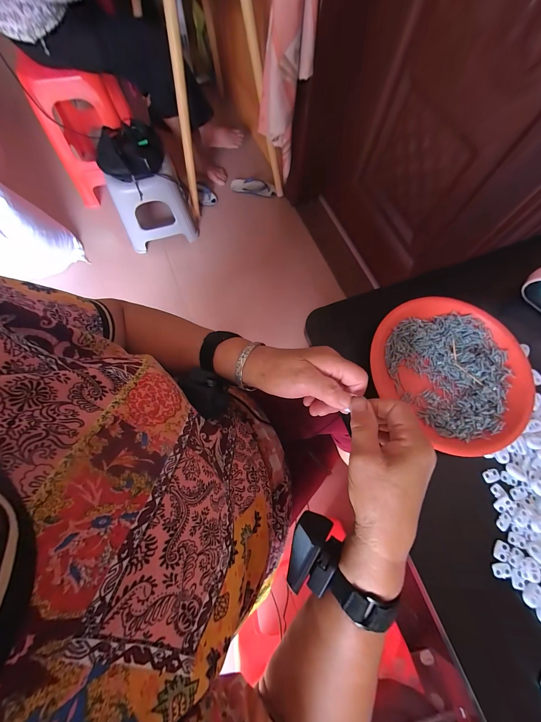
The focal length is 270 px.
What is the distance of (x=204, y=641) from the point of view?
0.580 ft

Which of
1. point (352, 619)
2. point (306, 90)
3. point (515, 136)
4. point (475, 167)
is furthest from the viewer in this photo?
point (306, 90)

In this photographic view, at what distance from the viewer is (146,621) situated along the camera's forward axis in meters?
0.15

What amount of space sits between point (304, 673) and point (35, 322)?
352 millimetres

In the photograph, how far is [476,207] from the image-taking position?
0.74m

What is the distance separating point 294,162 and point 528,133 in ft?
2.85

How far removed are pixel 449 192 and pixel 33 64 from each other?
1.44 metres

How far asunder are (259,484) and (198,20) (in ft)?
7.41

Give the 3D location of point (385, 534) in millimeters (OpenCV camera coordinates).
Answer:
(88, 133, 203)

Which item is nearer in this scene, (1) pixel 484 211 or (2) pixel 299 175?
(1) pixel 484 211

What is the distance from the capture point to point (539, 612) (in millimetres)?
269

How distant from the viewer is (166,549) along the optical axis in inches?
7.14

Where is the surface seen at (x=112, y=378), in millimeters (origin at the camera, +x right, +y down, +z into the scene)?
(-126, 14, 211)

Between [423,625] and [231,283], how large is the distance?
5.588ft

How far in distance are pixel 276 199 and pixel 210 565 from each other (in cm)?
159.9

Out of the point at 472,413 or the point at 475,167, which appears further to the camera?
the point at 475,167

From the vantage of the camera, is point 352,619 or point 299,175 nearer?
point 352,619

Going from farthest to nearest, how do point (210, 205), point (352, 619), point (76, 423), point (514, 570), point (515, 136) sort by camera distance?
1. point (210, 205)
2. point (515, 136)
3. point (514, 570)
4. point (352, 619)
5. point (76, 423)

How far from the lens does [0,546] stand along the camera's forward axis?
0.422 feet

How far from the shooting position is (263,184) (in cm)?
142.6

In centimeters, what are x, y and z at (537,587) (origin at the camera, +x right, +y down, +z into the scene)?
(27.7, 23.5, 27.5)

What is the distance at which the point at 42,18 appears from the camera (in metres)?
0.79

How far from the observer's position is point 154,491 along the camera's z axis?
195 millimetres
